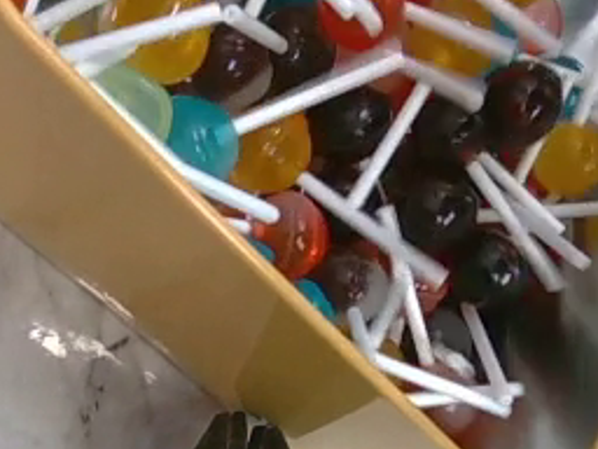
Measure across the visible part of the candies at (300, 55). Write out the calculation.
True span ≈ 1.2 cm
Opposite edges: (299, 86), (302, 6)
Span in the image = sqrt((302 - 299)^2 + (86 - 6)^2) = 80 px
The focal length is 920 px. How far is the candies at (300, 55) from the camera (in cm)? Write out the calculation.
Distance from the camera = focal length * true span / span in the image = 920 * 1.2 / 80 = 13.8 cm
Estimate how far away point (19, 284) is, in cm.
13.6
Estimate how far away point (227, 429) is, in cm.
14.1
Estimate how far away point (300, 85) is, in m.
0.143
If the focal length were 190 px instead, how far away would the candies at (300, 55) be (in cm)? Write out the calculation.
Distance from the camera = focal length * true span / span in the image = 190 * 1.2 / 80 = 2.9 cm
